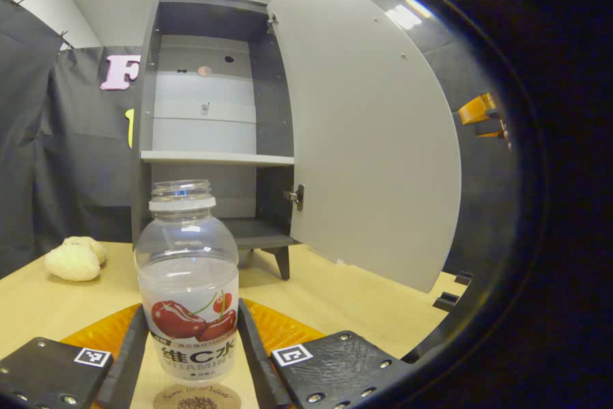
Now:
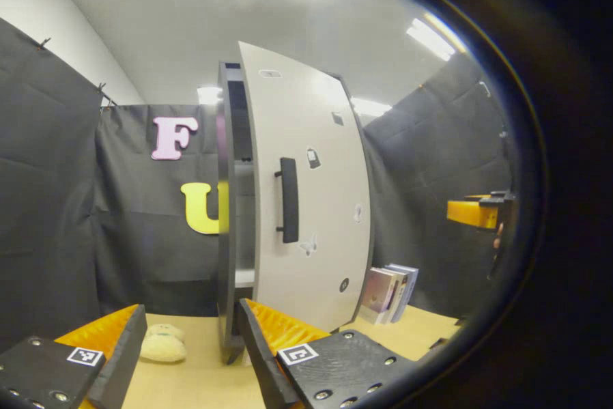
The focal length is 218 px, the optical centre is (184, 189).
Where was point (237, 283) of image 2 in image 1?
[143, 154]
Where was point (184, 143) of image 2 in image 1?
[133, 76]
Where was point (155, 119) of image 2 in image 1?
[109, 56]
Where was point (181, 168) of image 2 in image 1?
[128, 97]
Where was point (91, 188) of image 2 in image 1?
[38, 115]
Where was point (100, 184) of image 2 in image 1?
[47, 112]
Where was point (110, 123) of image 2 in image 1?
[66, 62]
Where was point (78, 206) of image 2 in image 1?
[22, 130]
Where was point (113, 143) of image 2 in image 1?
[66, 77]
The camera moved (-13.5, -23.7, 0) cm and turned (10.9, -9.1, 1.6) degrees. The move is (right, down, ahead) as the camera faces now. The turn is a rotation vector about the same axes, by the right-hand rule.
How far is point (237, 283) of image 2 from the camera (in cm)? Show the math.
In image 1: (143, 154)
Lens distortion: too large to triangulate
Depth ≈ 44.5 cm
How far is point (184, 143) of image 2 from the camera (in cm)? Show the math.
In image 1: (133, 76)
Lens distortion: too large to triangulate
Depth ≈ 133.2 cm
